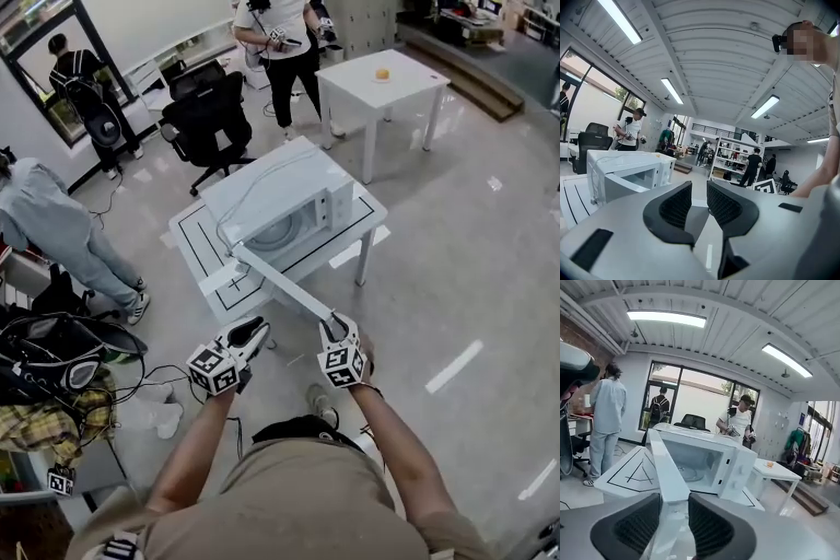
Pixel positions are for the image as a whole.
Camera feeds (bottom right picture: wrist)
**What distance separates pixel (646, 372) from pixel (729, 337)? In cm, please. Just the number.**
239

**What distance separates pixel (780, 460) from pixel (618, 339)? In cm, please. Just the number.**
660

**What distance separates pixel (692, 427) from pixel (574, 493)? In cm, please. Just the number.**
181

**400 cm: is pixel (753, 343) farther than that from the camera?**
nope

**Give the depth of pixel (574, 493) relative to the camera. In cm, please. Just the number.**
68

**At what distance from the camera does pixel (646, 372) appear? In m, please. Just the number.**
3.14

